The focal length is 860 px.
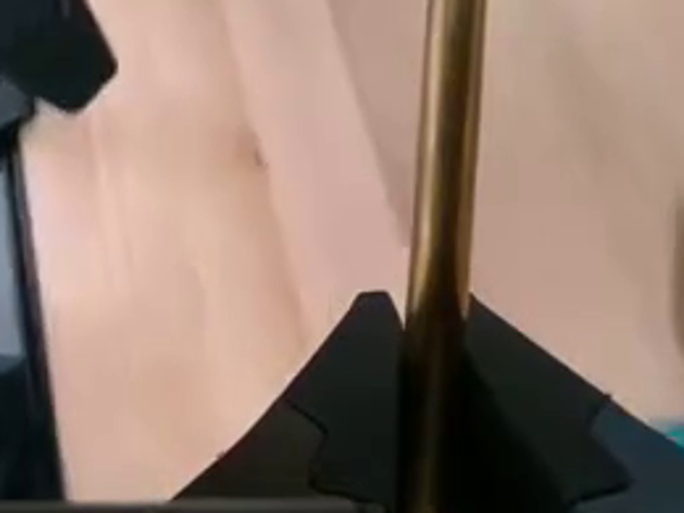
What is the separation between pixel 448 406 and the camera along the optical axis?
0.093 metres

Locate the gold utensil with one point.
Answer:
(461, 14)

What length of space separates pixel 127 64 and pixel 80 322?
0.112m

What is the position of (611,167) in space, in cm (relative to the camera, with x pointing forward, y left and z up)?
(21.8, -6.9, 2.3)

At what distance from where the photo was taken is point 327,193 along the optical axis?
282 mm

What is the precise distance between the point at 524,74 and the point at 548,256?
0.169 ft

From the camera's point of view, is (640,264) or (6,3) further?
(640,264)

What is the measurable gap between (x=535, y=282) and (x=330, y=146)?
0.088 m

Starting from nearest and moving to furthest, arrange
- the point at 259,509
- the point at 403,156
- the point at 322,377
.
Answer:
the point at 259,509 → the point at 322,377 → the point at 403,156

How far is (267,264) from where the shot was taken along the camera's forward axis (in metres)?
0.298

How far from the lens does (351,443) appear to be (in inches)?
2.70

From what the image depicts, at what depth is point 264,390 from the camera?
0.962 feet

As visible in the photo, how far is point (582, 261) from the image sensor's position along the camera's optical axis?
0.725 ft

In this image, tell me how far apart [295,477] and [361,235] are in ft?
0.685

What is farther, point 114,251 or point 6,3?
point 114,251

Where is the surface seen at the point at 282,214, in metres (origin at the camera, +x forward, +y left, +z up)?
(0.295, 0.020, 0.015)

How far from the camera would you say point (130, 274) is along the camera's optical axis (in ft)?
1.145

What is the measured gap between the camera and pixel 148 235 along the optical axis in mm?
344
